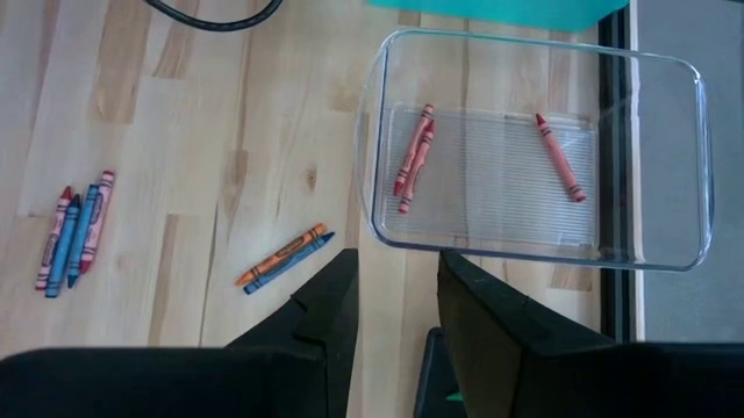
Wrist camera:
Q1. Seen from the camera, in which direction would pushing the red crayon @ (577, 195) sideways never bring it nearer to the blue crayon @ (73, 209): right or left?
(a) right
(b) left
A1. a

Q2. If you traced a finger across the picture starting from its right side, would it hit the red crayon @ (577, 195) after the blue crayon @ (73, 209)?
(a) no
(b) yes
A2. a

